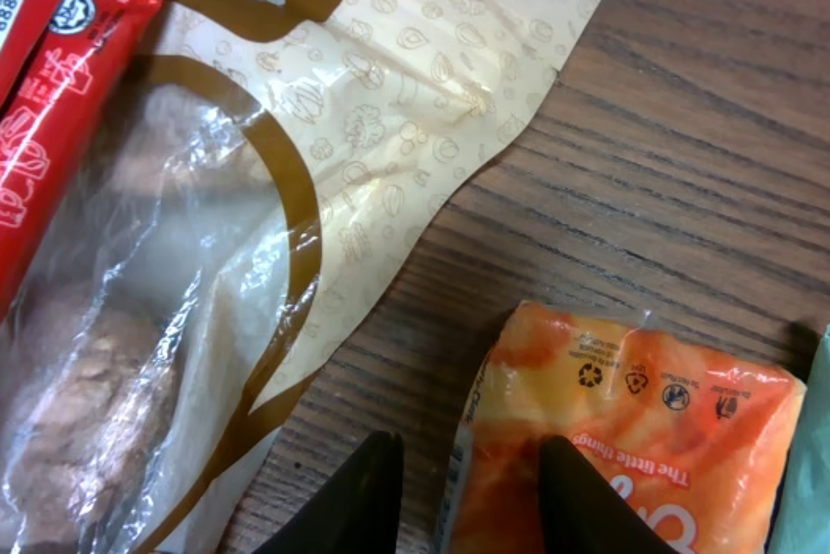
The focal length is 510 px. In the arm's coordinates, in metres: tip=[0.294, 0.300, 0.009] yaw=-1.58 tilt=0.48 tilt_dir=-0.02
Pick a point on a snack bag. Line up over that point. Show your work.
Snack bag: pixel (676, 415)
Where the gripper would land: (472, 461)
Gap right in the picture ≈ 0.035 m
Gap up in the picture ≈ 0.010 m
Picture right, in the arm's axes = (cos(yaw), sin(yaw)) = (cos(-1.58), sin(-1.58)) = (-0.009, -1.000)
Picture up, in the arm's axes = (-sin(yaw), cos(yaw)) = (1.000, -0.009)
Move = gap right * picture right + gap up * picture up = 0.035 * (-0.009, -1.000) + 0.010 * (1.000, -0.009) = (0.010, -0.035) m
Goal = tip + move = (0.294, 0.300) + (0.010, -0.035) = (0.304, 0.265) m
Length of the move = sqrt(0.010^2 + (-0.035)^2) = 0.036 m
Lined up already (within 0.02 m)? 0.036 >= 0.02, so no
